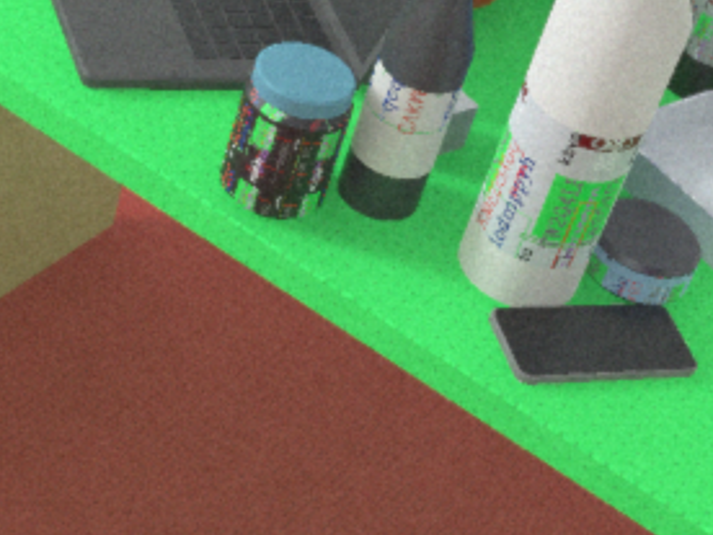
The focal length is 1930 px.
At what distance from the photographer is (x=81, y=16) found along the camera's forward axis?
1436mm

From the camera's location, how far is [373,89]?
132.1 cm

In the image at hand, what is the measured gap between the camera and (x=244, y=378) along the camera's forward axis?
2.239m

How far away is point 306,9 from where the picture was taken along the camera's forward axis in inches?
59.77

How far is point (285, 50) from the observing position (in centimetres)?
131.0

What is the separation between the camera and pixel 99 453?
82.89 inches

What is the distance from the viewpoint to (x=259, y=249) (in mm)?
1329

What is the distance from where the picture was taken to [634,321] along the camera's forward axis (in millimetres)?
1345
